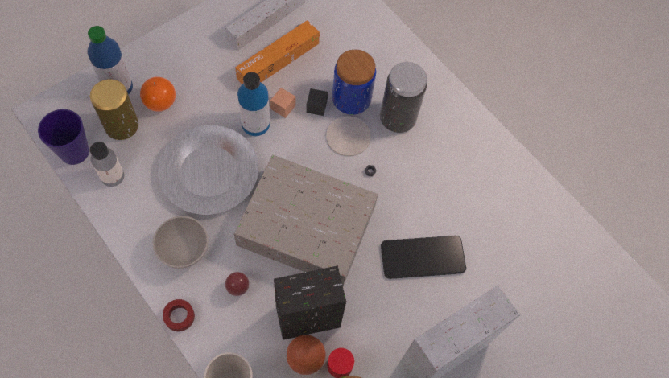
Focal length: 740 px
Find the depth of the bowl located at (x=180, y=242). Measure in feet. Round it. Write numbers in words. Four feet.
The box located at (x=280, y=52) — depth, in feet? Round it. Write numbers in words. Five feet.
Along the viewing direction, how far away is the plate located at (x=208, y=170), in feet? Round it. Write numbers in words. Five feet.
